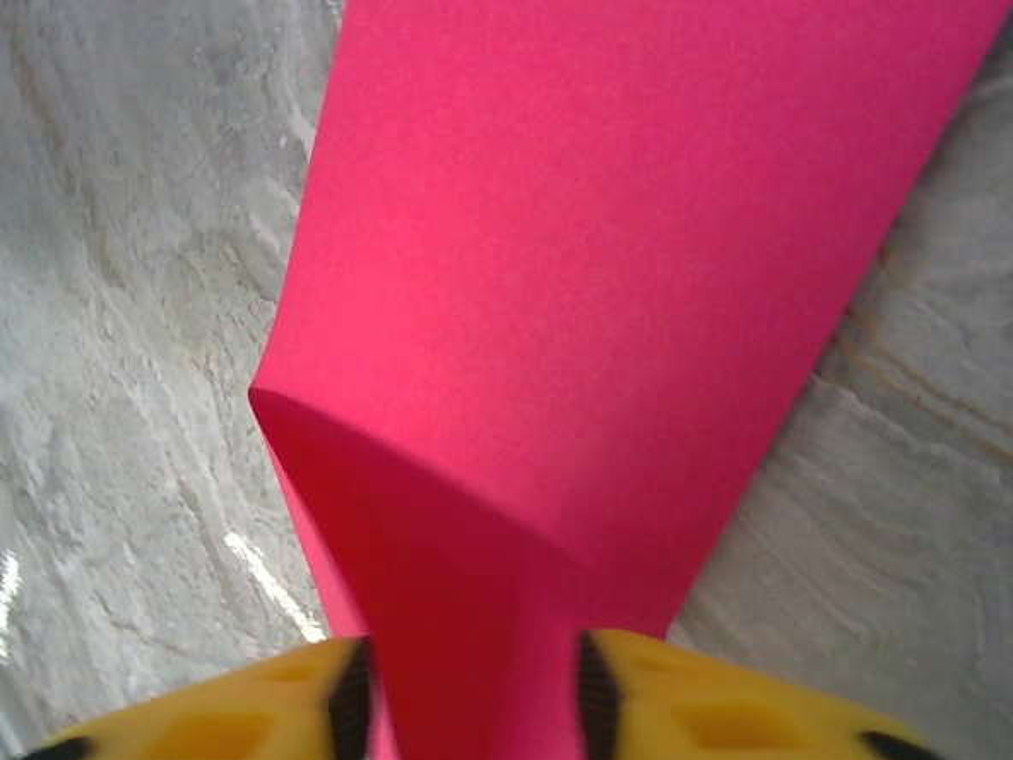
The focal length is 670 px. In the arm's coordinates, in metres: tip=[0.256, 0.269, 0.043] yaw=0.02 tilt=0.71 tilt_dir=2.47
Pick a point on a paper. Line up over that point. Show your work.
Paper: pixel (592, 223)
Spot straight below the gripper: (564, 609)
Gap right in the image ≈ 0.008 m
Gap up in the image ≈ 0.066 m
Image right, in the arm's axes = (cos(yaw), sin(yaw)) = (cos(0.02), sin(0.02)) = (1.000, 0.020)
Image up, in the arm's axes = (-sin(yaw), cos(yaw)) = (-0.020, 1.000)
Move = gap right × image right + gap up × image up = 0.008 × (1.000, 0.020) + 0.066 × (-0.020, 1.000) = (0.007, 0.066) m
Goal = tip + move = (0.256, 0.269) + (0.007, 0.066) = (0.263, 0.335) m
Length of the move = √(0.007² + 0.066²) = 0.066 m
Already lined up (within 0.02 m)? 0.066 ≥ 0.02, so no
